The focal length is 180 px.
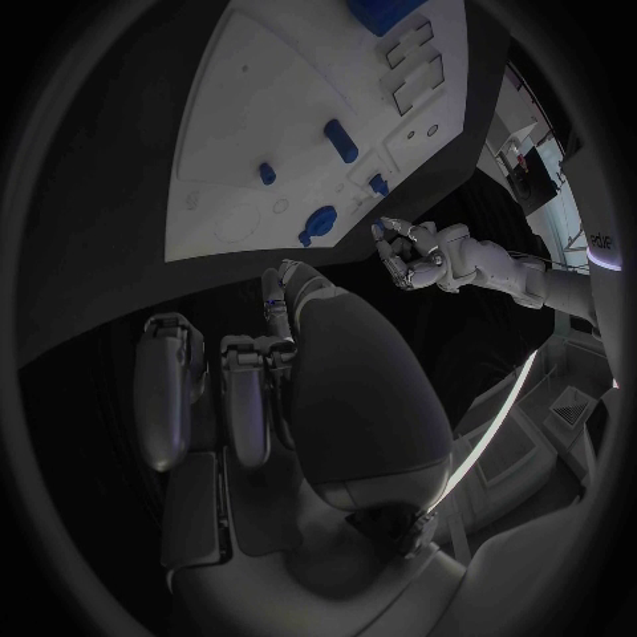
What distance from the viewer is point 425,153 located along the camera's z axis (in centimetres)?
24.1

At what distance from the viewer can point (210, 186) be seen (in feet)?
0.454

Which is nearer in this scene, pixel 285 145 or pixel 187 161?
pixel 187 161

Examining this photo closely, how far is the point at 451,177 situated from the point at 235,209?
617mm

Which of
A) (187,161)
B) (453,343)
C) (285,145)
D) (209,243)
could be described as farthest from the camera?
(453,343)

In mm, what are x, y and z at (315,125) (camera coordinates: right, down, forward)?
(1, -139, 125)

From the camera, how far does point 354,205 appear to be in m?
0.325

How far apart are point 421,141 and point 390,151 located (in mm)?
69

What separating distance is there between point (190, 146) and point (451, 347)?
119.2cm

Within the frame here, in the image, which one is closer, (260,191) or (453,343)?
(260,191)

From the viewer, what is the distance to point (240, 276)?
1.141ft

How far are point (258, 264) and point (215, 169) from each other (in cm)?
23.2

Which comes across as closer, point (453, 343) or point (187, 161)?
point (187, 161)

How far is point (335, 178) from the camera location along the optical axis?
0.749 ft

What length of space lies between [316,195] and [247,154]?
14.4 cm

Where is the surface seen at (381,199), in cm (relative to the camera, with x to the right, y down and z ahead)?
(15.4, -21.7, 35.8)

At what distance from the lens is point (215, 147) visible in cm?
9.9

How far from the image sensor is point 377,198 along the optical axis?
344 millimetres

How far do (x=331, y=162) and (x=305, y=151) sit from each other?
0.057 m

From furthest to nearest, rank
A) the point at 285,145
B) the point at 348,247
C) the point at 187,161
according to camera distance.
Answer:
the point at 348,247, the point at 285,145, the point at 187,161

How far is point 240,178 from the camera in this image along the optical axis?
13.9cm

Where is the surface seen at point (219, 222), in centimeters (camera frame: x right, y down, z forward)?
(-11.4, -9.3, 18.7)

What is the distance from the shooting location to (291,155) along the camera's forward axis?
146 mm
